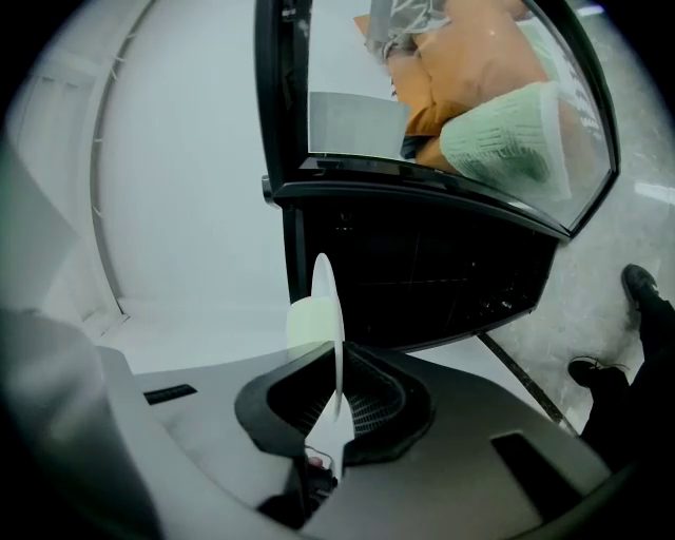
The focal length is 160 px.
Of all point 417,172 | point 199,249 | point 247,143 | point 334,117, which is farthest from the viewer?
point 199,249

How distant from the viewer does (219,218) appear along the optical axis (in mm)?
662

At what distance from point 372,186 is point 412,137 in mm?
608

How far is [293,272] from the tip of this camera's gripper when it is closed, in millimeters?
169

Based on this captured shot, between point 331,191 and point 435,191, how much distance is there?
13.1 centimetres

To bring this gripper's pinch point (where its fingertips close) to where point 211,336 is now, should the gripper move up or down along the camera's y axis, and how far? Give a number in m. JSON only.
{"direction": "down", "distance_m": 0.370}

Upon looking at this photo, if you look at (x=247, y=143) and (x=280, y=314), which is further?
(x=280, y=314)

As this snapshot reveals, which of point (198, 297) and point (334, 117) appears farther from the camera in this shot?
point (198, 297)

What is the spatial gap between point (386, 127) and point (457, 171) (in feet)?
1.626

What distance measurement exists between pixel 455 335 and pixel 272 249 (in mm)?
790

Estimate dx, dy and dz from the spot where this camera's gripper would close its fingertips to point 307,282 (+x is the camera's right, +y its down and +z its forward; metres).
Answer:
(-0.047, -0.026, 0.160)

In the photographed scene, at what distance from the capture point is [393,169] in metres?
0.162

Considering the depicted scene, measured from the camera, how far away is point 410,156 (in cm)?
60.1

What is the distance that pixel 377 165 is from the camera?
15.9 centimetres

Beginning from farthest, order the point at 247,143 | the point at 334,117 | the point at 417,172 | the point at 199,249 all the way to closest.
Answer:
the point at 199,249, the point at 247,143, the point at 417,172, the point at 334,117

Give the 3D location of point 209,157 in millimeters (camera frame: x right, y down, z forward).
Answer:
(-633, -531, 558)

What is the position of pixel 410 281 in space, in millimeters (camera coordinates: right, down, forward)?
(301, 62, 632)

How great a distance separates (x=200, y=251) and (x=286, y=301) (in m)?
0.543

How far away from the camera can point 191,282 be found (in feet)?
2.399

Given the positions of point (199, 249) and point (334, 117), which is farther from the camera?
point (199, 249)

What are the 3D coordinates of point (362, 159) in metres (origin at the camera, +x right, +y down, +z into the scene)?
(0.026, -0.118, 0.156)

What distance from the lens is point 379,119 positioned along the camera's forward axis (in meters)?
0.134

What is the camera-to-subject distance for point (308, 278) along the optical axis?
0.270 m

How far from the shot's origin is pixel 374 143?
153 millimetres

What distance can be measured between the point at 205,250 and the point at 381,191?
921mm

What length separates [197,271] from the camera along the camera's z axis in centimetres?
72.0

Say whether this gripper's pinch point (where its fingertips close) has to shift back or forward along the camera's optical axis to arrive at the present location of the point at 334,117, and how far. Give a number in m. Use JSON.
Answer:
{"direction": "forward", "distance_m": 0.023}
